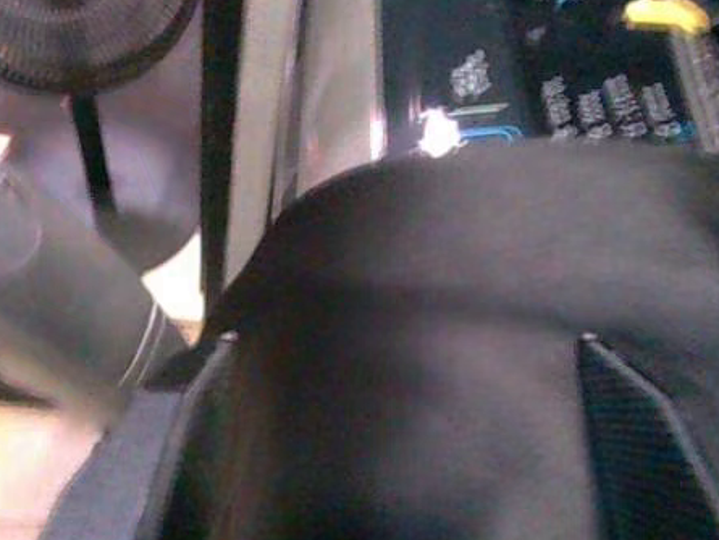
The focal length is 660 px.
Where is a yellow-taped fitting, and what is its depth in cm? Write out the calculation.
Position in the image: (651, 13)
Edge pixels: (624, 10), (708, 17)
Span in the image = √((708 − 624)² + (17 − 10)²) = 84 px
Physical span ≈ 2.2 cm
Depth = focal length × physical span ÷ span in the image = 660 × 2.2 ÷ 84 = 17.3 cm
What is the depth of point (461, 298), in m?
0.116
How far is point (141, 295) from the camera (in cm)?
40.8
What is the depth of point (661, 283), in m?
0.113
